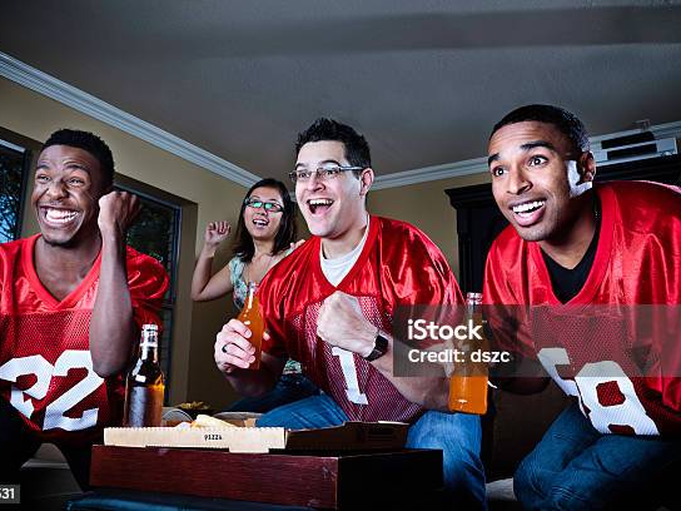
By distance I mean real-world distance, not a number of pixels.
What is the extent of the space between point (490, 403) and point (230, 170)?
2031 mm

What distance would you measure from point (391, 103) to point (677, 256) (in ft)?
6.17

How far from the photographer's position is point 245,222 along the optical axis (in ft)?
9.09

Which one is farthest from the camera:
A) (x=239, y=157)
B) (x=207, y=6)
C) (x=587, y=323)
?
(x=239, y=157)

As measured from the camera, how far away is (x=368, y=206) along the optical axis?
3.62m

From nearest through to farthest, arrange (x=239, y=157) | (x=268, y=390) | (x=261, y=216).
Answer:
(x=268, y=390)
(x=261, y=216)
(x=239, y=157)

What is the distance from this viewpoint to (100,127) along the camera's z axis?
9.48 feet

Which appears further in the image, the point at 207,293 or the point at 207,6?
the point at 207,293

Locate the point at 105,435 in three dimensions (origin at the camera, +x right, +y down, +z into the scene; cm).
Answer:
(-40, 31, 106)

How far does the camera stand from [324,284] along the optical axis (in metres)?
1.63

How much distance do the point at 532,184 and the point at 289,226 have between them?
1.47 m

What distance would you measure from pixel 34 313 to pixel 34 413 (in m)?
0.27

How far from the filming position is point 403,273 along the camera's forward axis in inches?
62.5

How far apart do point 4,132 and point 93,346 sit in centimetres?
126

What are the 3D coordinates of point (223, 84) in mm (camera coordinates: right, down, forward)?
(-521, -760, 2780)

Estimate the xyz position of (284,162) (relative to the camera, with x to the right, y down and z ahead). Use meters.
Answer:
(-0.30, -0.50, 3.38)

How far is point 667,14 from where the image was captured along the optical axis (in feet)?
7.65

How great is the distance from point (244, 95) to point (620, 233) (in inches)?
77.7

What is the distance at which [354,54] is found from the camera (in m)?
2.58

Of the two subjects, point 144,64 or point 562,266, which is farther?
point 144,64

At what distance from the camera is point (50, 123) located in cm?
263

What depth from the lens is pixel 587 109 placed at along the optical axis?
3012 millimetres

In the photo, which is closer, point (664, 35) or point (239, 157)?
point (664, 35)
